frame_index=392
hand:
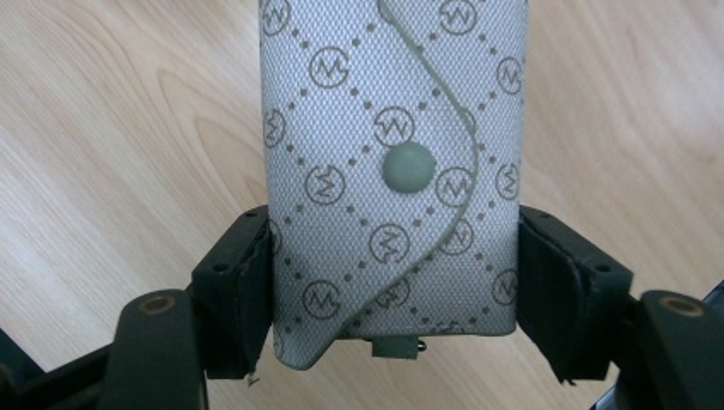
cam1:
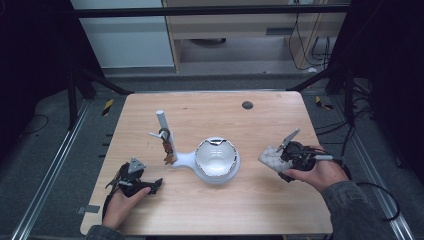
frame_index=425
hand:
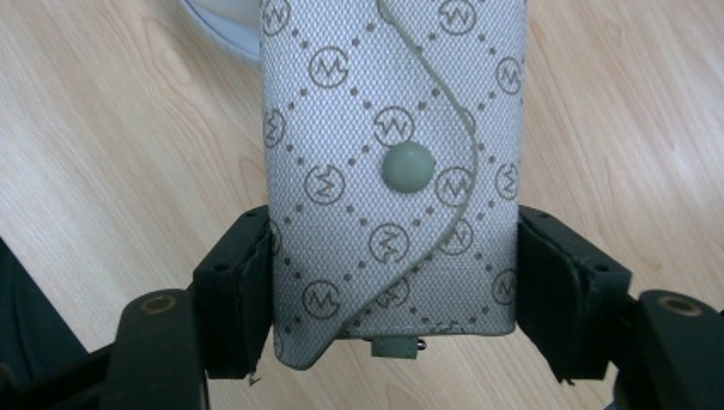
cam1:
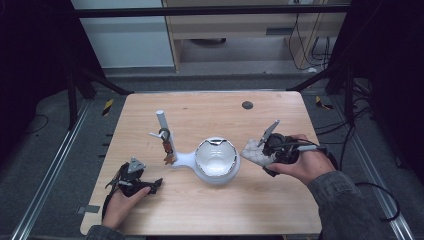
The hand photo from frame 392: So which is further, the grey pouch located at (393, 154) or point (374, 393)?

point (374, 393)

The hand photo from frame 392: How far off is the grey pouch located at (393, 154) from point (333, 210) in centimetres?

1.7

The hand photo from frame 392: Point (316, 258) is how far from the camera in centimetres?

8.1

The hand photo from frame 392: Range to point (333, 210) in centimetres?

8.0

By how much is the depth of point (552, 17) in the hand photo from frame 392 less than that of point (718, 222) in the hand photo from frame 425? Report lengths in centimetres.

8.6

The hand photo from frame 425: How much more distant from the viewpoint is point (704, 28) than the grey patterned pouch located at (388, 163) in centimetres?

21.6

